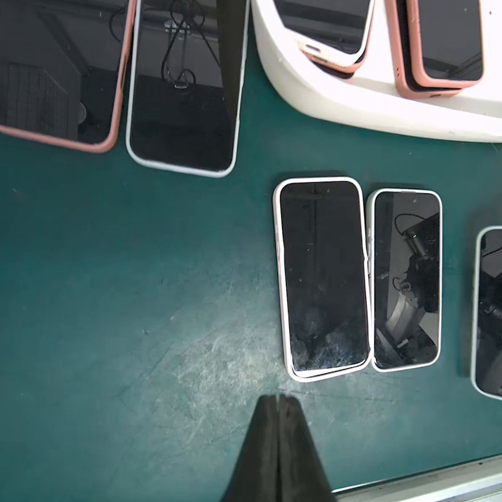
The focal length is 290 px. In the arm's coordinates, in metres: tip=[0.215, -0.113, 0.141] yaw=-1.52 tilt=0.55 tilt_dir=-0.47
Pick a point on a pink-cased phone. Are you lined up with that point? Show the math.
Pink-cased phone: pixel (90, 147)
Going straight down, the gripper lands at: (228, 320)
Error right in the image ≈ -0.090 m
Error up in the image ≈ 0.115 m
Image right, in the arm's axes = (cos(yaw), sin(yaw)) = (cos(-1.52), sin(-1.52)) = (0.051, -0.999)
Image up, in the arm's axes = (-sin(yaw), cos(yaw)) = (0.999, 0.051)
Move = error right * image right + error up * image up = -0.090 * (0.051, -0.999) + 0.115 * (0.999, 0.051) = (0.110, 0.096) m
Goal = tip + move = (0.215, -0.113) + (0.110, 0.096) = (0.325, -0.017) m
Distance to move = sqrt(0.110^2 + 0.096^2) = 0.146 m
Lined up (within 0.02 m)? 0.146 >= 0.02, so no
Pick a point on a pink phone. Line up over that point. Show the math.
Pink phone: pixel (56, 52)
Going straight down, the gripper lands at: (228, 320)
Error right in the image ≈ -0.109 m
Error up in the image ≈ 0.171 m
Image right, in the arm's axes = (cos(yaw), sin(yaw)) = (cos(-1.52), sin(-1.52)) = (0.051, -0.999)
Image up, in the arm's axes = (-sin(yaw), cos(yaw)) = (0.999, 0.051)
Move = error right * image right + error up * image up = -0.109 * (0.051, -0.999) + 0.171 * (0.999, 0.051) = (0.165, 0.118) m
Goal = tip + move = (0.215, -0.113) + (0.165, 0.118) = (0.380, 0.005) m
Distance to move = sqrt(0.165^2 + 0.118^2) = 0.203 m
Already lined up (within 0.02 m)? 0.203 >= 0.02, so no
